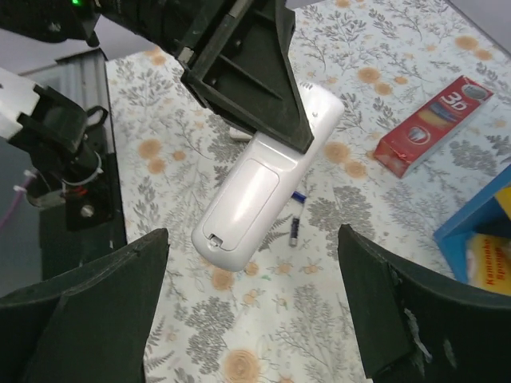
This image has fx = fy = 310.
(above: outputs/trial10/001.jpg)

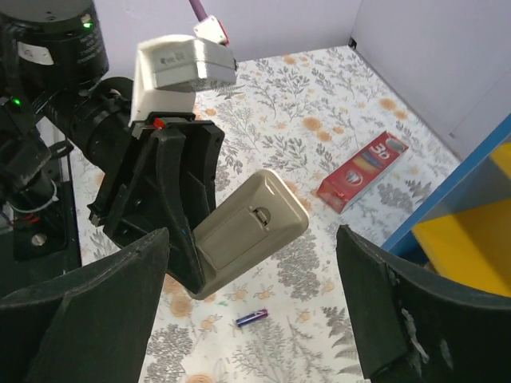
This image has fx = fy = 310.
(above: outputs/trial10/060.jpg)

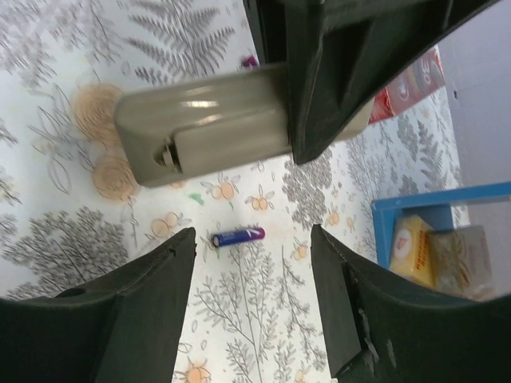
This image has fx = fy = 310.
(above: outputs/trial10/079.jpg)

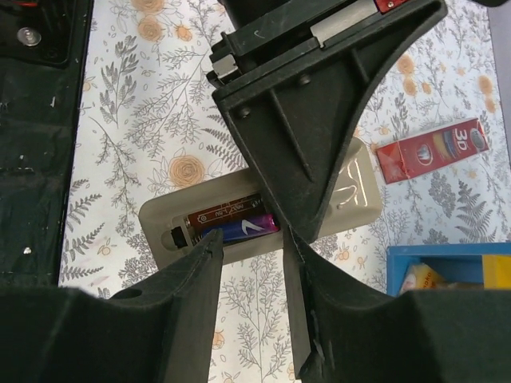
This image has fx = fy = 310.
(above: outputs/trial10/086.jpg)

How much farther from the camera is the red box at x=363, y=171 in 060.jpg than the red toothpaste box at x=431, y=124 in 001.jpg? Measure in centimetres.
9.0 cm

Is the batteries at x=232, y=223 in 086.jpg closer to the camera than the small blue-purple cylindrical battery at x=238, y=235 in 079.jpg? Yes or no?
Yes

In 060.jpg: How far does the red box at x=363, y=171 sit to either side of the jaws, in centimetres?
Right 18.5 cm

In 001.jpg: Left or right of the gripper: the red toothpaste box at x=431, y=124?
Right

